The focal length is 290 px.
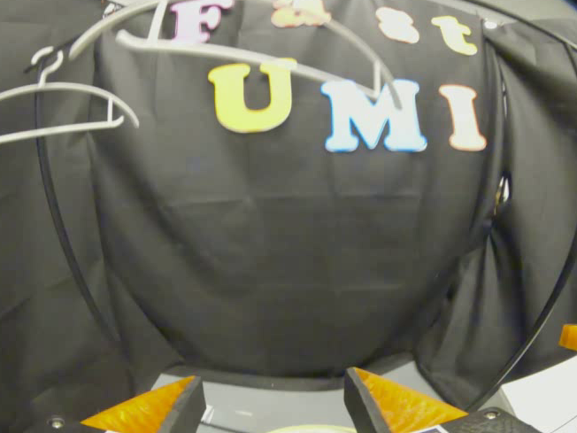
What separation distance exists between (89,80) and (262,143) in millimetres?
1058

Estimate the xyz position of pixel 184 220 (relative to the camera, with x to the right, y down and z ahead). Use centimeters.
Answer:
(-45.6, 1.7, 118.1)

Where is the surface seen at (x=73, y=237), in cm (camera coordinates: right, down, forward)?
(-94.7, 8.6, 98.7)

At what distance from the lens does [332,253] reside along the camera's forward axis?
1.203 meters

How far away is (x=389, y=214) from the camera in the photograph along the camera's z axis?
1.158m

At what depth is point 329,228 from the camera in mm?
1182

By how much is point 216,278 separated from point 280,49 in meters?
1.222

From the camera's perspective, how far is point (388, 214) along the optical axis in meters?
1.159

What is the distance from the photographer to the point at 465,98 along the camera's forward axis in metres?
1.027

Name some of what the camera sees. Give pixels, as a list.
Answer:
- grey floor [271, 403]

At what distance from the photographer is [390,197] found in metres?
1.143

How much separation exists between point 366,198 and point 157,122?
0.990 metres

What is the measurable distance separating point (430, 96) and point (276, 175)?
81.6 centimetres

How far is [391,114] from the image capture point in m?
1.079

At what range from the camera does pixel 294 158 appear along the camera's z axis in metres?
1.129
